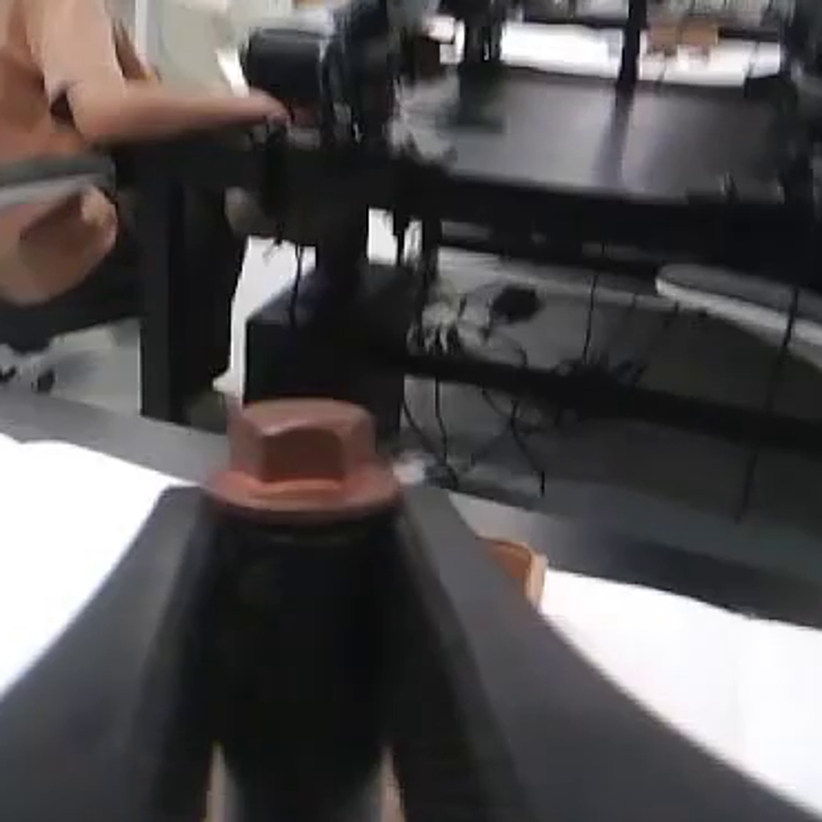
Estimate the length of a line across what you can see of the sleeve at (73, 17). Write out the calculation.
True size ≈ 12.0 cm
Opposite edges: (26, 26), (109, 11)
Size in pixels = √((109 - 26)² + (26 - 11)²) = 84 px
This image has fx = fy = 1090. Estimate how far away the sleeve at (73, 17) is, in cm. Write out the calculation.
Depth = focal length · true size / size in pixels = 1090 · 12.0 / 84 = 155.7 cm
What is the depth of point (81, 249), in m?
1.641
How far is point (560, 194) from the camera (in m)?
1.268
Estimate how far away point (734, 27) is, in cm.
250.4
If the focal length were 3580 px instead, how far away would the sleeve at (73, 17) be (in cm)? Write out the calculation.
Depth = focal length · true size / size in pixels = 3580 · 12.0 / 84 = 511.4 cm
